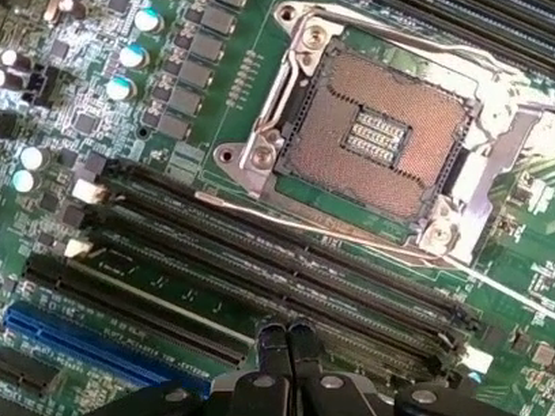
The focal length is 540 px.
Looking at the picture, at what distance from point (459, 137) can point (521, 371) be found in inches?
3.62

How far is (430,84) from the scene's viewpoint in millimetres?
193

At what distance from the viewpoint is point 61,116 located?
195 mm

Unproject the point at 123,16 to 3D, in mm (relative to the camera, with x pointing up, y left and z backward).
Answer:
(70, 57, -190)

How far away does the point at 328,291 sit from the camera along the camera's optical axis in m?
0.199

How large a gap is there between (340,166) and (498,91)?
6.2 cm

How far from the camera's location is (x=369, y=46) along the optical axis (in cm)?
19.2

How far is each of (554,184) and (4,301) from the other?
8.35 inches

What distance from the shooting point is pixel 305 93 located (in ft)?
0.633

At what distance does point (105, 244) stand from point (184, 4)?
0.092 m

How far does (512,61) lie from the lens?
193 mm

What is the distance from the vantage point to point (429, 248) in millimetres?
197

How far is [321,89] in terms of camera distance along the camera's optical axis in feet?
0.629

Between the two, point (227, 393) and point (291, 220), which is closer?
point (227, 393)

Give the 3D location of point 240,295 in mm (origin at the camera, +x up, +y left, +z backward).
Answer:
(-33, 14, -202)

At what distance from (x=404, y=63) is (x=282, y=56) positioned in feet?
0.144

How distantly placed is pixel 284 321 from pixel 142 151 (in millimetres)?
83

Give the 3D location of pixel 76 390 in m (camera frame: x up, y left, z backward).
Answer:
(-0.072, 0.079, -0.209)

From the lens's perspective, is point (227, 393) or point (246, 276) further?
point (246, 276)

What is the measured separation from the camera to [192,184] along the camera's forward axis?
0.198m

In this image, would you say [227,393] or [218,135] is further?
[218,135]

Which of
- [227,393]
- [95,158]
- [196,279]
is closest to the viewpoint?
[227,393]

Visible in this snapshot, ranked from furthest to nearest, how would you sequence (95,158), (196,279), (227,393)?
1. (196,279)
2. (95,158)
3. (227,393)
